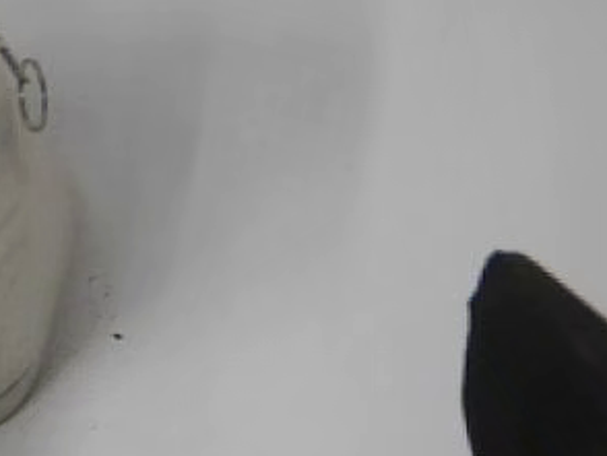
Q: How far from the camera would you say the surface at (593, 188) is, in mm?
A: Its depth is about 412 mm.
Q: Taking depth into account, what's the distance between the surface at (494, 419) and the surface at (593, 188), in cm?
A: That's roughly 31.3 cm.
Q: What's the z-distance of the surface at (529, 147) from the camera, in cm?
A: That's 42.5 cm.
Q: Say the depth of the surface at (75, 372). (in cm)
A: I'd estimate 39.4 cm.
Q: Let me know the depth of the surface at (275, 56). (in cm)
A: The camera is 46.5 cm from the surface at (275, 56).
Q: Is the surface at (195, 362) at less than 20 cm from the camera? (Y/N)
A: N
